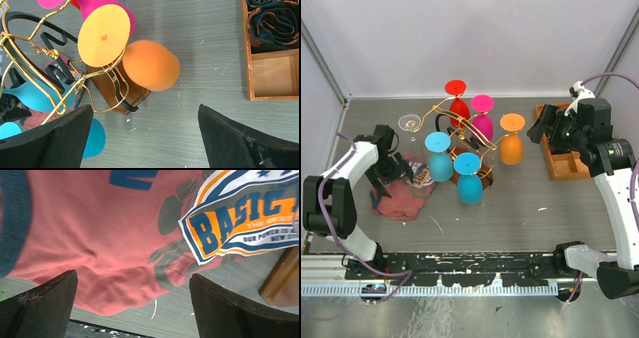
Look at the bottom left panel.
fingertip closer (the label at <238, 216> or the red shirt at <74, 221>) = red shirt
